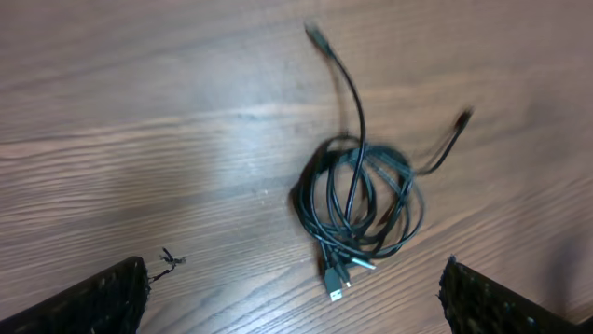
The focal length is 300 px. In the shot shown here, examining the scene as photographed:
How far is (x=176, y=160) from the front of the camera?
27.4 centimetres

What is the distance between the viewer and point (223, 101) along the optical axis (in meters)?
0.286

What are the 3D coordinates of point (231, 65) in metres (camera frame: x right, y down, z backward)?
(-0.062, -0.096, -0.288)

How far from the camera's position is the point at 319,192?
315mm

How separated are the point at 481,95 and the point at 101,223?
0.439 m

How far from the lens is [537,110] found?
0.405 metres

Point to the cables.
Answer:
[356, 201]

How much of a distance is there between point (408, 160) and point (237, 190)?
196 millimetres

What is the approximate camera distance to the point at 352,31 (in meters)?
0.325

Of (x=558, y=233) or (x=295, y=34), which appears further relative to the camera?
(x=558, y=233)

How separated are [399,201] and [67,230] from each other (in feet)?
1.040

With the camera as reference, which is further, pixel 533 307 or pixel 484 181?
pixel 484 181

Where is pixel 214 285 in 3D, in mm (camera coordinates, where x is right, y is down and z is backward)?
(-77, 111, -285)

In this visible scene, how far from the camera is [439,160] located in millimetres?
359

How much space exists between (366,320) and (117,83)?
343 mm

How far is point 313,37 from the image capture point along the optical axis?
0.312 m

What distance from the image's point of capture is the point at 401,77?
0.343m

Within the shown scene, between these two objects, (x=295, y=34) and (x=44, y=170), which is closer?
(x=44, y=170)
